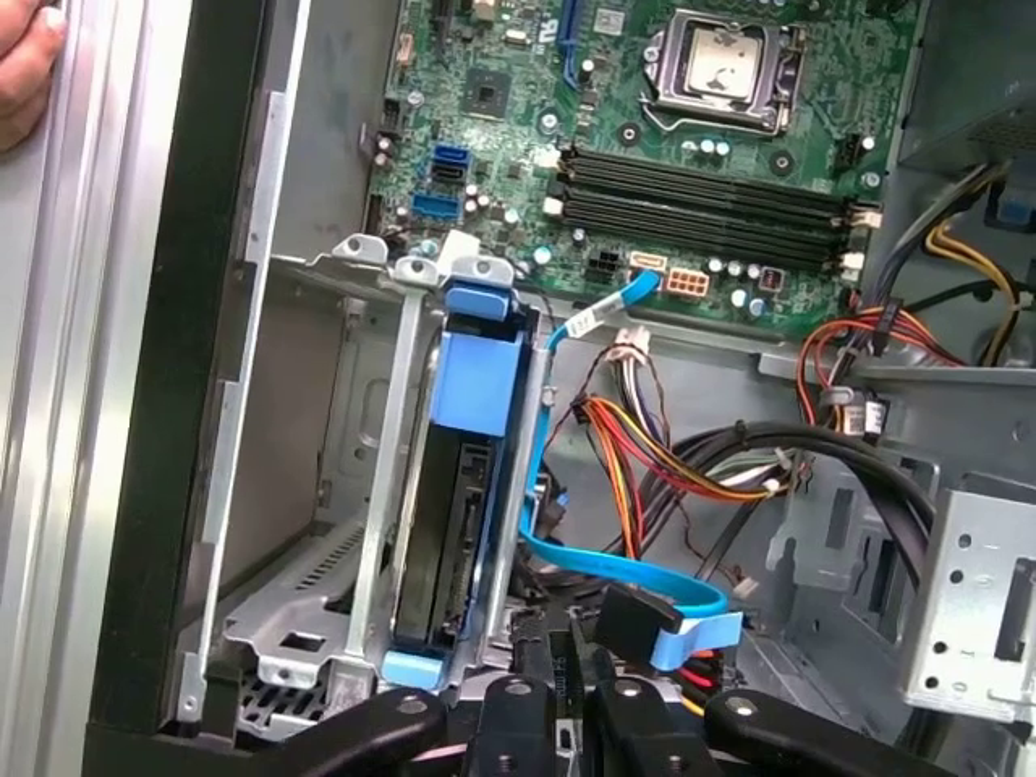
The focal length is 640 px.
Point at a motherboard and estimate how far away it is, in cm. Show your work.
Position in the image: (696, 141)
Edges: (389, 84), (884, 176)
Apparent span = √((884 − 389)² + (176 − 84)²) = 503 px
Physical span ≈ 24.6 cm
Distance from the camera = focal length × physical span ÷ apparent span = 640 × 24.6 ÷ 503 = 31.3 cm
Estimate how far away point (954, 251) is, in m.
0.270
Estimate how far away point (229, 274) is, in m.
0.165
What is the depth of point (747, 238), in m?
0.308
